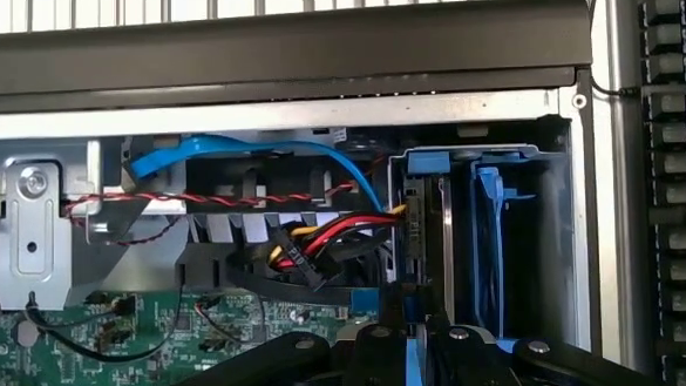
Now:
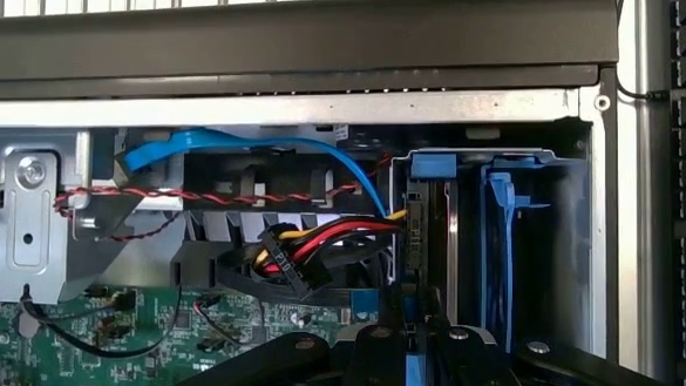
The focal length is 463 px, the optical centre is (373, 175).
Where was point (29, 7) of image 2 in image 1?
[17, 23]
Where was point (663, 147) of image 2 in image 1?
[636, 139]
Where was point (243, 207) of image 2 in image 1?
[245, 208]
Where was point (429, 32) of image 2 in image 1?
[421, 40]
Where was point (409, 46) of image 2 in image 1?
[404, 53]
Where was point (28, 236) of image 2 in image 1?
[32, 244]
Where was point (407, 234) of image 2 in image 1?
[406, 226]
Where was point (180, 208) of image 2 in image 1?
[183, 212]
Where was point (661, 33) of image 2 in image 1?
[631, 33]
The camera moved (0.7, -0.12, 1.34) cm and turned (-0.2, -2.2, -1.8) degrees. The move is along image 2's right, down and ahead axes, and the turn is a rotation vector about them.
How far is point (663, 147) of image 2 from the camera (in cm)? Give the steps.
In image 1: (636, 139)
Lens distortion: small
With the camera's turn undone = (636, 139) rotated by (0.2, 2.2, 1.8) degrees = (661, 145)
Shift in x = 661 - 663 = -2 px, too small to triangulate
Depth by eye ≈ 30.0 cm
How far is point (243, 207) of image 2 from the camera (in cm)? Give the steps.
In image 1: (245, 208)
Lens distortion: small
With the camera's turn undone = (245, 208) rotated by (0.2, 2.2, 1.8) degrees = (263, 202)
Shift in x = 263 - 243 = 20 px
Pixels from centre = 263 - 373 = -110 px
Depth = (focal length * move right - pixels from centre * move ahead) / shift = (463 * 0.7 - (-110) * 1.34) / 20 = (324.1 - (-147.4)) / 20 = 471.5 / 20 = 23.6 cm
